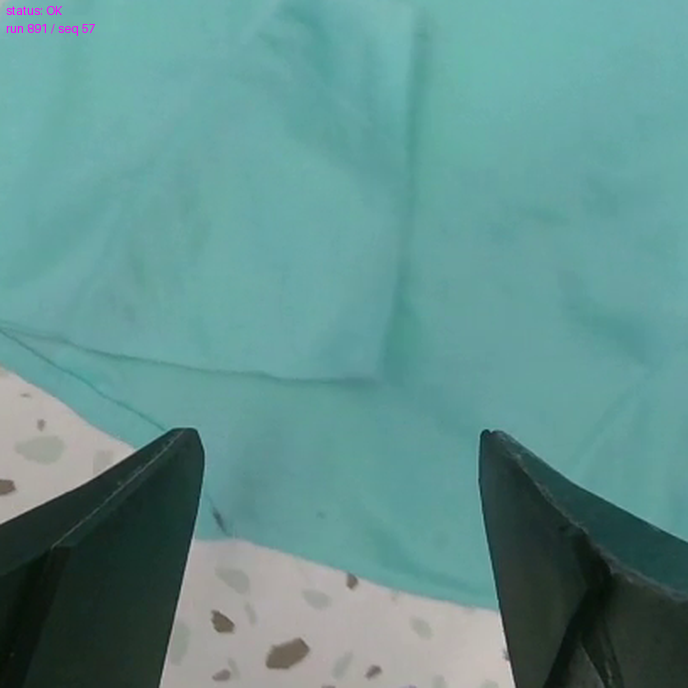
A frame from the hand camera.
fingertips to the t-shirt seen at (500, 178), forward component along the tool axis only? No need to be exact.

about 0.16m

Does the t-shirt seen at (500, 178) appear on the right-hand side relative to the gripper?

yes

